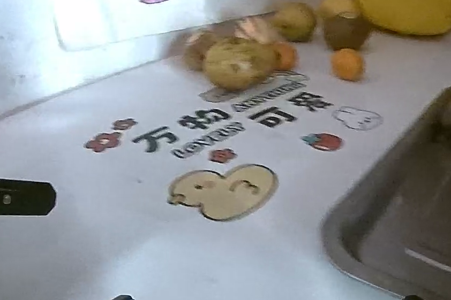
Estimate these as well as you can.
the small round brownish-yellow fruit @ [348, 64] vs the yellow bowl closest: the small round brownish-yellow fruit
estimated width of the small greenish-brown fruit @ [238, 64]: 2.6 inches
